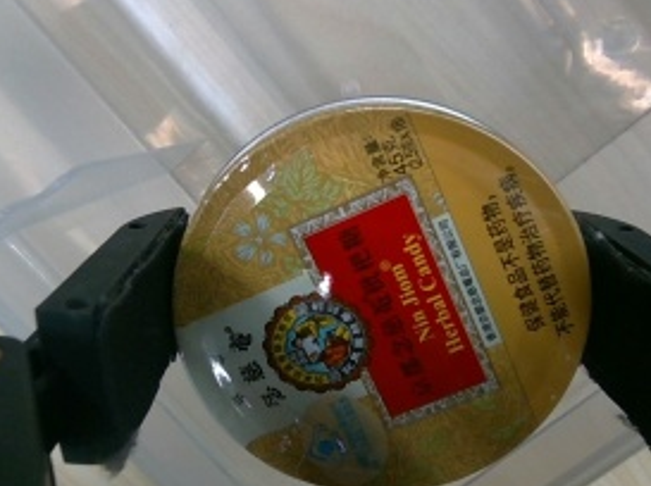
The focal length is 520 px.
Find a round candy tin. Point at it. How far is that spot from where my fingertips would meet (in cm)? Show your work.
Where the fingertips would meet: pixel (369, 239), depth ≈ 11.2 cm
Round candy tin: pixel (382, 275), depth ≈ 7.3 cm
Forward = object depth − fingertip depth = 7.3 − 11.2 = -3.9 cm
Right of the fingertips ≈ -0.1 cm
Down from the fingertips ≈ 0.3 cm
Distance = √(forward² + right² + down²) = √((-3.9)² + (-0.1)² + 0.3²) = 3.9 cm
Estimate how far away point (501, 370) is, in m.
0.076
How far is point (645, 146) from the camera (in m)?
0.183
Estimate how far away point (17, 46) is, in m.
0.179
